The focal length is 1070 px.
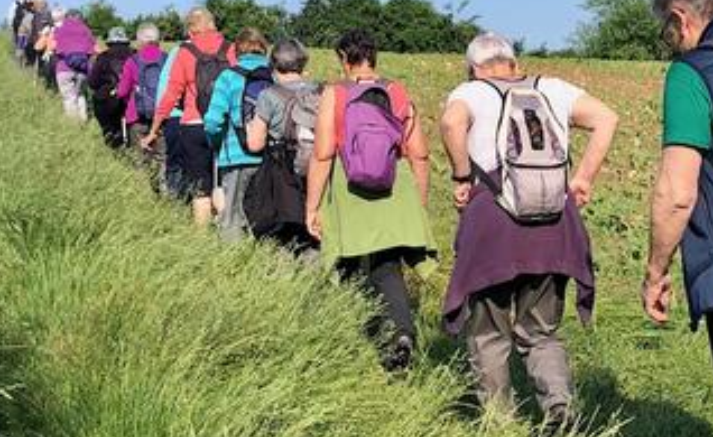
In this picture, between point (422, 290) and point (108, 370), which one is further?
point (422, 290)

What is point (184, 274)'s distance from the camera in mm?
5597

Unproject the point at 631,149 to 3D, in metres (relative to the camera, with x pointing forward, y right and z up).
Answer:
(18.90, 4.86, 1.23)

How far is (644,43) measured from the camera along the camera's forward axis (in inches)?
3068

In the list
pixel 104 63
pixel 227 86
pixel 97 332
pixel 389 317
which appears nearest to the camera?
pixel 97 332

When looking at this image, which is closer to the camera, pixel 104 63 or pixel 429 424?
pixel 429 424

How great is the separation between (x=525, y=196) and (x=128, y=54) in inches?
317

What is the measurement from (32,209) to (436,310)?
2769mm

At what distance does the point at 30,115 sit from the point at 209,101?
581cm

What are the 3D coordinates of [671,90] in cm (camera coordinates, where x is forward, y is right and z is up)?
(332, 98, 40)

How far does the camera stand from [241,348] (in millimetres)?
4565

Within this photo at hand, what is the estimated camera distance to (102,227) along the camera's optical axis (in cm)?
697

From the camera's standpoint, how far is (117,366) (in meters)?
4.11

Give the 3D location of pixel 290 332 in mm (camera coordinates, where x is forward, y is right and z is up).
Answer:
(4718, -293, -506)

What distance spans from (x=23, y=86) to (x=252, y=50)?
1014 centimetres

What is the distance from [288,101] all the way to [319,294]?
1567mm

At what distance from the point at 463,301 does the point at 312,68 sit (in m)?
26.5

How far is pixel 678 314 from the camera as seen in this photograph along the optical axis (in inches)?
310

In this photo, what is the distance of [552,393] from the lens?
4487 millimetres

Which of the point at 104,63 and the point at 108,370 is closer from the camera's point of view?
the point at 108,370

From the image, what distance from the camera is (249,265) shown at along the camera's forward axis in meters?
5.90

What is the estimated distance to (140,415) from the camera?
3.62m

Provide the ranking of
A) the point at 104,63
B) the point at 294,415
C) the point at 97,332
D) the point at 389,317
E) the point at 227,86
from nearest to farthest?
the point at 294,415 < the point at 97,332 < the point at 389,317 < the point at 227,86 < the point at 104,63
